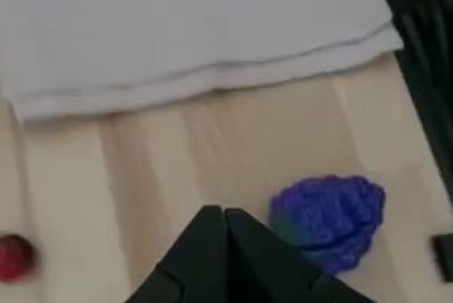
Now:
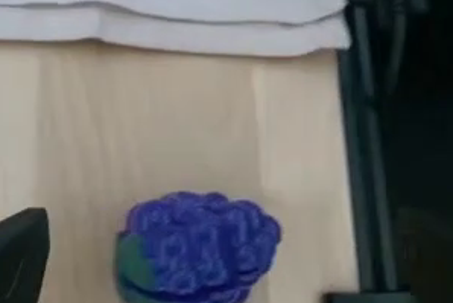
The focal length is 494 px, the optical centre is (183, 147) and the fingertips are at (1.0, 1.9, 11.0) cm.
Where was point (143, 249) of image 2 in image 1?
[290, 220]
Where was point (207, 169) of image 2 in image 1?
[319, 159]
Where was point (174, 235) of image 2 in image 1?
[309, 206]
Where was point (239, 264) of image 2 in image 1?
[359, 218]
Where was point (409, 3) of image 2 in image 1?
[442, 1]
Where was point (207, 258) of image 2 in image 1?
[336, 217]
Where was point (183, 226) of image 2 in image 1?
[314, 198]
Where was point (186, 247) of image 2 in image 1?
[320, 212]
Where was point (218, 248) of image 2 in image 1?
[341, 210]
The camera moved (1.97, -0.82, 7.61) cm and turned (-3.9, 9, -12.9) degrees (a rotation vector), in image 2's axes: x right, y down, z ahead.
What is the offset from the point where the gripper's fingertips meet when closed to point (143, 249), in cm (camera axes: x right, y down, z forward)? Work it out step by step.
In image 1: (290, 220)
Lens distortion: small
Without the rotation = (290, 220) rotated by (3.9, -9, 12.9) degrees = (196, 198)
Parallax in x = 196 − 143 = 53 px
Pixels from centre = 196 − 183 = 13 px
Depth = (focal length × move right − pixels from centre × move ahead) ÷ parallax = (494 × 1.97 − 13 × 7.61) ÷ 53 = (973.18 − 98.93) ÷ 53 = 874.25 ÷ 53 = 16.5 cm
Right of the camera = (x − centre x) × depth ÷ focal length = (143 − 183) × 16.5 ÷ 494 = -1.3 cm
Down from the camera = (y − centre y) × depth ÷ focal length = (249 − 147) × 16.5 ÷ 494 = 3.4 cm
Offset = (right, down, depth) − fingertips = (-1.3, 3.4, 16.5) − (1.0, 1.9, 11.0) = (-2.3, 1.5, 5.5) cm
Between the fingers? no
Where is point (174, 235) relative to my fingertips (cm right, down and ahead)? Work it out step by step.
In image 1: (309, 206)
Lens distortion: small
Without the rotation = (309, 206) rotated by (3.9, -9, 12.9) degrees = (217, 188)
Parallax in y = 188 − 235 = -47 px
Pixels from centre = 188 − 147 = 41 px
Depth = (focal length × move down − pixels from centre × move ahead) ÷ parallax = (494 × (-0.82) − 41 × 7.61) ÷ (-47) = (-405.08 − 312.01) ÷ (-47) = -717.09 ÷ (-47) = 15.3 cm
Right of the camera = (x − centre x) × depth ÷ focal length = (174 − 183) × 15.3 ÷ 494 = -0.3 cm
Down from the camera = (y − centre y) × depth ÷ focal length = (235 − 147) × 15.3 ÷ 494 = 2.7 cm
Offset = (right, down, depth) − fingertips = (-0.3, 2.7, 15.3) − (1.0, 1.9, 11.0) = (-1.3, 0.8, 4.3) cm
Between the fingers? no
